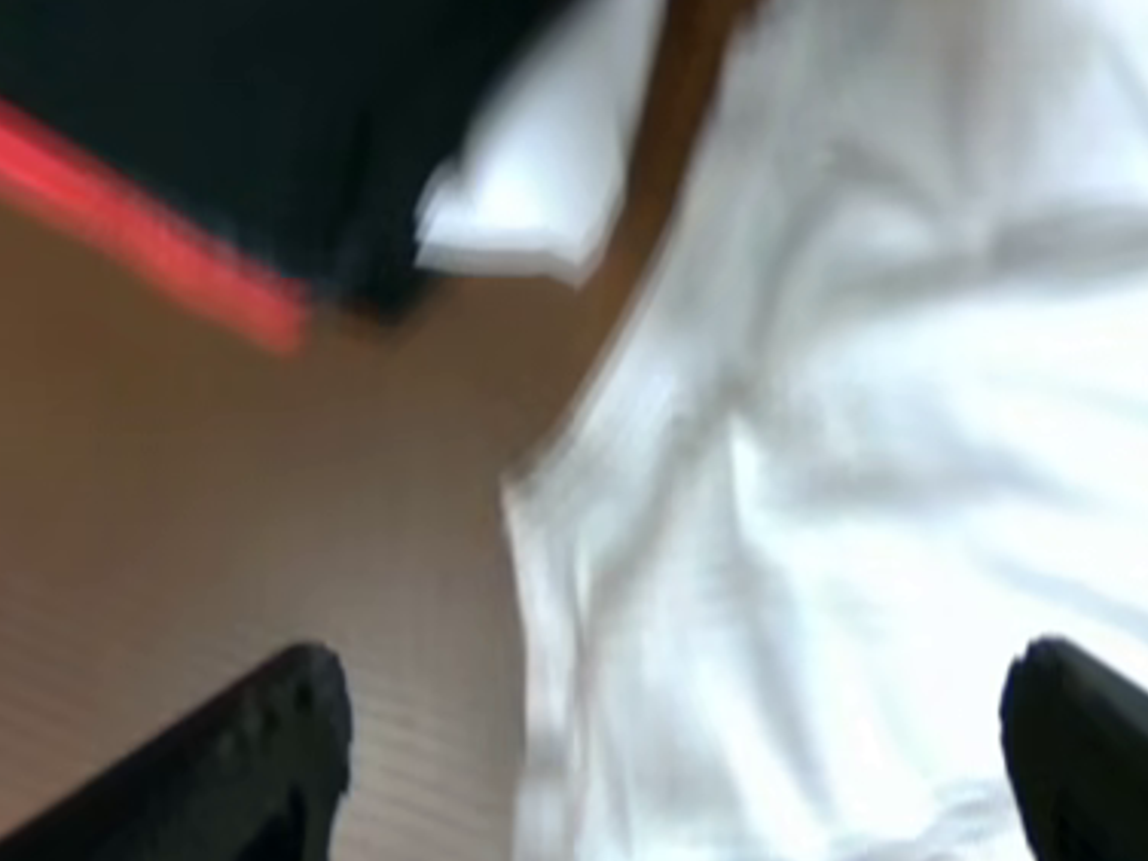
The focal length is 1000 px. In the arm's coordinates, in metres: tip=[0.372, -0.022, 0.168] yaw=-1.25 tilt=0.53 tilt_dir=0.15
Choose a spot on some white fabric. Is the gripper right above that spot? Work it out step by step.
White fabric: pixel (1131, 355)
Spot straight below the gripper: (609, 502)
Gap right in the image: about 0.150 m
Gap up in the image: about 0.042 m
Image right, in the arm's axes = (cos(yaw), sin(yaw)) = (cos(-1.25), sin(-1.25)) = (0.315, -0.949)
Image up, in the arm's axes = (-sin(yaw), cos(yaw)) = (0.949, 0.315)
Move = gap right * image right + gap up * image up = 0.150 * (0.315, -0.949) + 0.042 * (0.949, 0.315) = (0.087, -0.129) m
New position = tip + move = (0.372, -0.022) + (0.087, -0.129) = (0.459, -0.151) m
Distance to move = sqrt(0.087^2 + (-0.129)^2) = 0.156 m
Lined up (within 0.02 m)? 0.156 >= 0.02, so no
